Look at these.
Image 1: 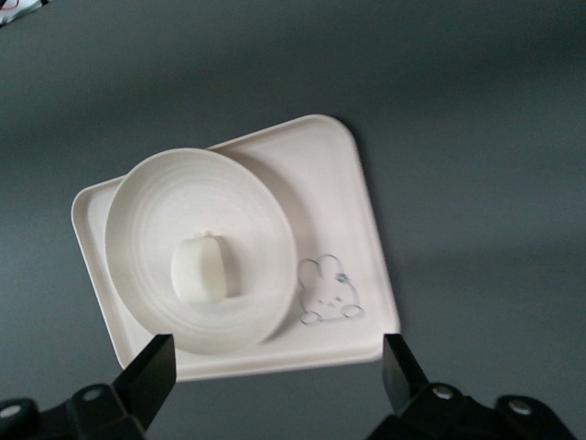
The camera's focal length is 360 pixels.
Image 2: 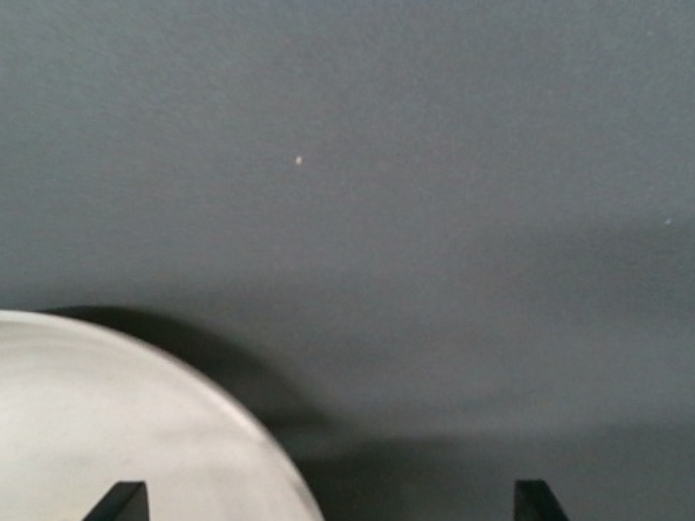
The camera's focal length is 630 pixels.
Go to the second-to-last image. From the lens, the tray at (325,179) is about 31 cm away.
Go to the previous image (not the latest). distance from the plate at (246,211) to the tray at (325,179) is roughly 8 cm
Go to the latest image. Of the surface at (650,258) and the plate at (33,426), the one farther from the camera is the plate at (33,426).
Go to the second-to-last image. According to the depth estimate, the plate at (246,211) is 33 cm from the camera.
